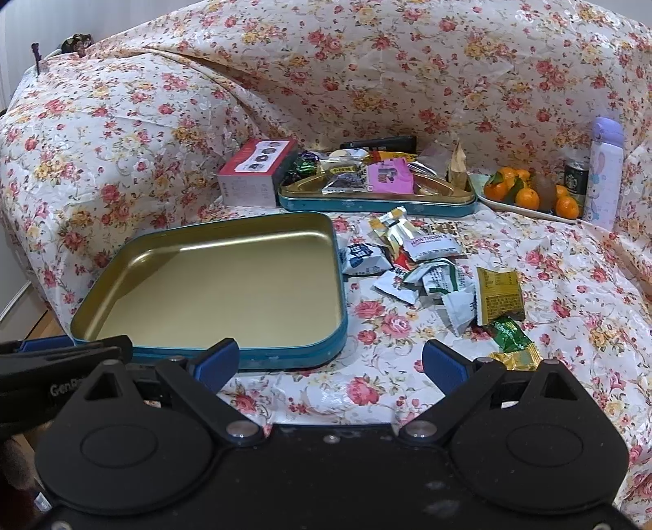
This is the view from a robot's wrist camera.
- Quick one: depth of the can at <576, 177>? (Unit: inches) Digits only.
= 15
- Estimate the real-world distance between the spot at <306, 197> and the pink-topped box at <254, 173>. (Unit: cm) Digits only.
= 9
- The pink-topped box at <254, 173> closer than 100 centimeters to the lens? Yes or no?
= Yes
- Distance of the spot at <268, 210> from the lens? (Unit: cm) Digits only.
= 48
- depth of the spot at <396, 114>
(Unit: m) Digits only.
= 0.49
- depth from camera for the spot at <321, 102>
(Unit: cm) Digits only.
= 52
